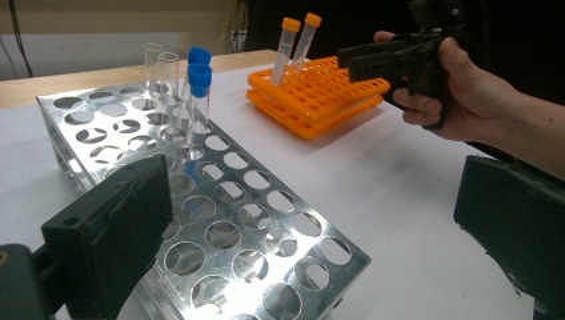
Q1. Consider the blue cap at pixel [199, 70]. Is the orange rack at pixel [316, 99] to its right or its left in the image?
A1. right

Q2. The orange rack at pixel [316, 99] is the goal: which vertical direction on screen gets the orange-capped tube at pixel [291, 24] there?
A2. down

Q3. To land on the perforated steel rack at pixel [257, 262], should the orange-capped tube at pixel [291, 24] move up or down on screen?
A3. down

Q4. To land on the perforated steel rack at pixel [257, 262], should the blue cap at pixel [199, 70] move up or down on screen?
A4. down

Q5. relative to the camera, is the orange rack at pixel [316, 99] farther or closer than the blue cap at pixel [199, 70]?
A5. farther

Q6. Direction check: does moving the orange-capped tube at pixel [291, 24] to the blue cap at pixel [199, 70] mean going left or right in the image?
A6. left

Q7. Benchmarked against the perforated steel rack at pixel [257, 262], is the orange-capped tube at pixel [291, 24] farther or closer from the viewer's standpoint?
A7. farther

